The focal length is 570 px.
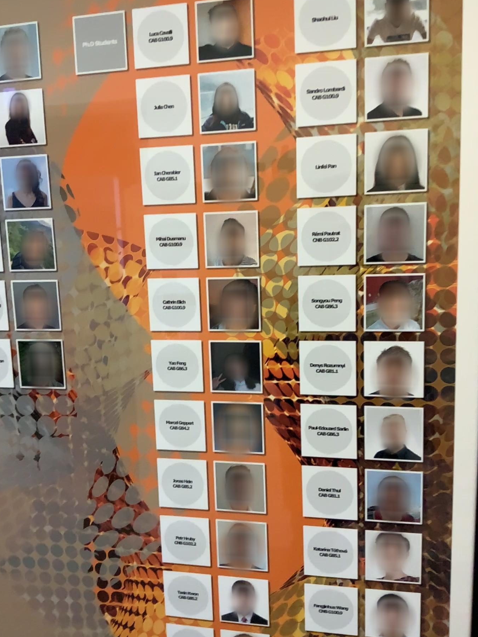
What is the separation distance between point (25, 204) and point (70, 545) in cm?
53

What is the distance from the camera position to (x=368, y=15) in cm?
69

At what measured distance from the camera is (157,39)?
0.74 metres

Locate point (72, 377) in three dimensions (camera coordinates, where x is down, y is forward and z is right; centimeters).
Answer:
(9, 84, -25)

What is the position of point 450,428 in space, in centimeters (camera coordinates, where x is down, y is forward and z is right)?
(14, 75, 28)

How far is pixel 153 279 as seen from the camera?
2.60 feet

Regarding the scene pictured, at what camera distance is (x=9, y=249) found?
84 centimetres

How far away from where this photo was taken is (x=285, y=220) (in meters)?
0.75

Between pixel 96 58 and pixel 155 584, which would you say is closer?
pixel 96 58

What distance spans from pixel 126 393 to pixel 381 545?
0.42m

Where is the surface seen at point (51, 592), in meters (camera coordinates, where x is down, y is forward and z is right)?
(0.44, 0.91, -0.30)

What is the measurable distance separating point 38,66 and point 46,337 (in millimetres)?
384

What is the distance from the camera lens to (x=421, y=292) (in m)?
0.73

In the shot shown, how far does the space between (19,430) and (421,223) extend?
0.66 metres

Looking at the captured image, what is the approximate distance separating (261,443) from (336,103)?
465 millimetres

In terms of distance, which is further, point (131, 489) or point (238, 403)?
point (131, 489)

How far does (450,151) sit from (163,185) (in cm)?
37

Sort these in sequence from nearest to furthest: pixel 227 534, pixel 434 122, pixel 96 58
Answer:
pixel 434 122 → pixel 96 58 → pixel 227 534

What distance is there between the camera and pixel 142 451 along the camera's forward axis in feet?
2.76

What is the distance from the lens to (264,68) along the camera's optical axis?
72cm

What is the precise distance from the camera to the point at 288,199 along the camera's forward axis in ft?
2.44

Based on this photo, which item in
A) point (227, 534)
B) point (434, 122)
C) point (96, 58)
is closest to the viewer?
point (434, 122)

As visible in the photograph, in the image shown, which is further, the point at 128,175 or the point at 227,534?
the point at 227,534
